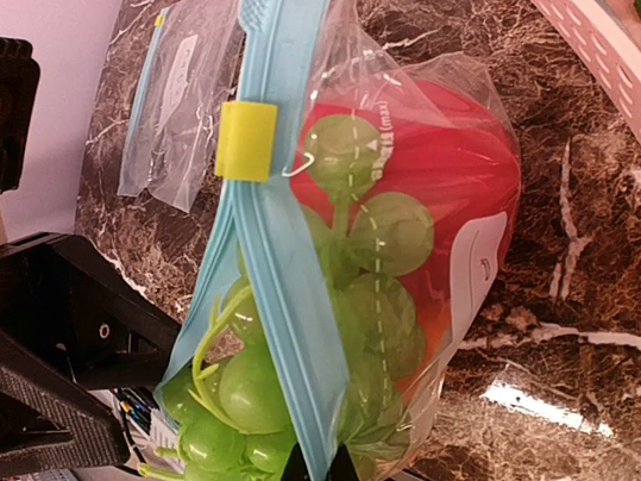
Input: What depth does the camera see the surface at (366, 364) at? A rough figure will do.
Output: Approximately 4 inches.
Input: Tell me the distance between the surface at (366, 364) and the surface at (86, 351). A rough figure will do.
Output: Approximately 5 inches.
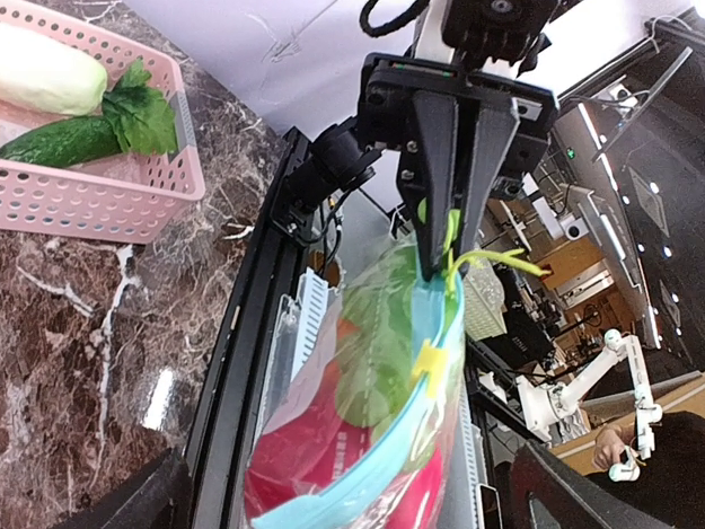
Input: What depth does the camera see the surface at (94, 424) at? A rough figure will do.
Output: Approximately 8 inches.
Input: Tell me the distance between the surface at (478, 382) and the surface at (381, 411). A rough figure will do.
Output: Approximately 27 inches.
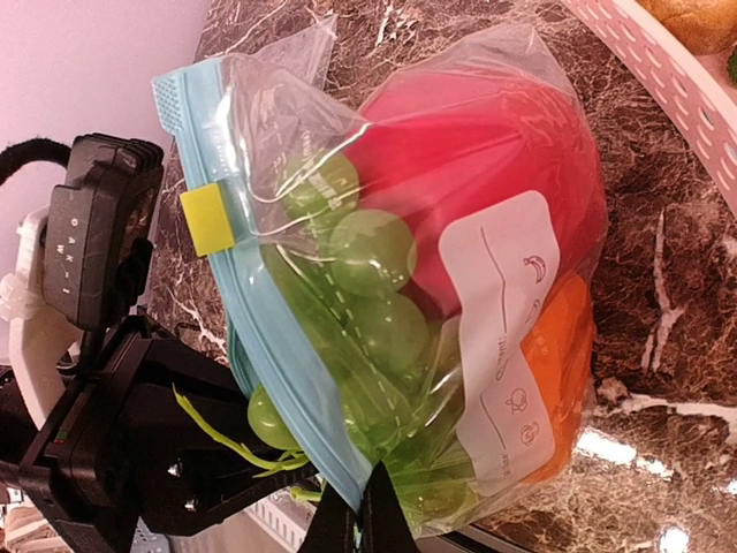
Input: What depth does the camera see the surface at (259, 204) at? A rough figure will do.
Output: Approximately 3 inches.
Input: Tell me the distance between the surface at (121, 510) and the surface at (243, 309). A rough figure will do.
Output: Approximately 4 inches.
